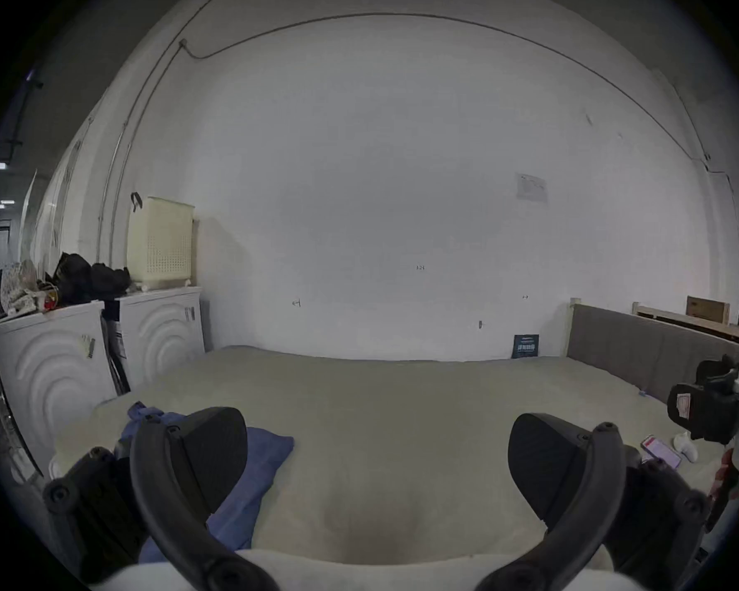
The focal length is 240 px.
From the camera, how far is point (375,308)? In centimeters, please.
approximately 118 cm
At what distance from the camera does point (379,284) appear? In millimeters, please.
approximately 1169 mm
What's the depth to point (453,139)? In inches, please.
approximately 42 in
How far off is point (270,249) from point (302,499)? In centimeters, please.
approximately 116 cm
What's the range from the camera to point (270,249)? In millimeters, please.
approximately 1200 mm
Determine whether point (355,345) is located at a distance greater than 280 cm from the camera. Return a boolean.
false
